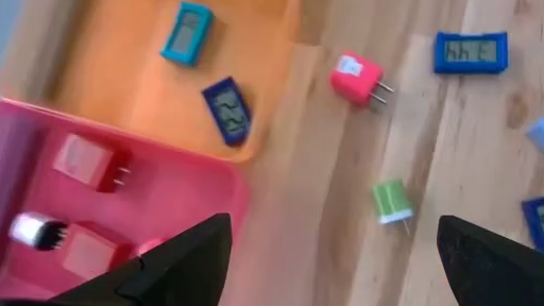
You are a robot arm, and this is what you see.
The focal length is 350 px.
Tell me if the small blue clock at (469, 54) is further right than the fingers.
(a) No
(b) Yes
b
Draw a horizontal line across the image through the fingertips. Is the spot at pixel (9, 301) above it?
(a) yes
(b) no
b
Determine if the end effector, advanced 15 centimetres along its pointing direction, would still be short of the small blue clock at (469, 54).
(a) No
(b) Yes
b
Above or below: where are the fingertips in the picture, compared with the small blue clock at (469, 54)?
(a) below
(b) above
a
